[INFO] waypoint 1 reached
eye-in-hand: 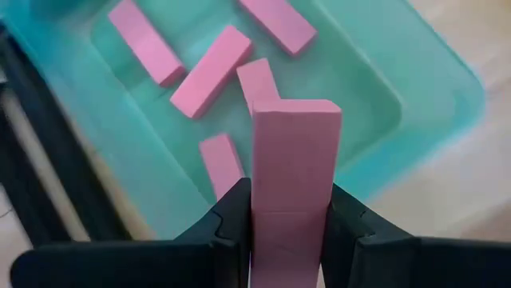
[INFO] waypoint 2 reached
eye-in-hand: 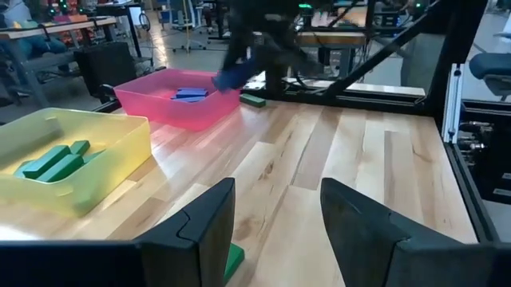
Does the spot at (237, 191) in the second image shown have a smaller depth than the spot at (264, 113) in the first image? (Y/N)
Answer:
N.
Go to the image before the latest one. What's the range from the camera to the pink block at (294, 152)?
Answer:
Roughly 73 millimetres.
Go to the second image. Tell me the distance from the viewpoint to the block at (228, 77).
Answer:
Roughly 356 millimetres.
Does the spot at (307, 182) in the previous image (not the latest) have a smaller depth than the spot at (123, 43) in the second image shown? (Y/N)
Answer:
Y.
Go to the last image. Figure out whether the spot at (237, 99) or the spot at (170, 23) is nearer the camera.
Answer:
The spot at (237, 99).
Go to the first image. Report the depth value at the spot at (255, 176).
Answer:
Roughly 76 millimetres.
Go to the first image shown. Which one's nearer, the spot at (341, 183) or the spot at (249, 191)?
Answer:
The spot at (249, 191).
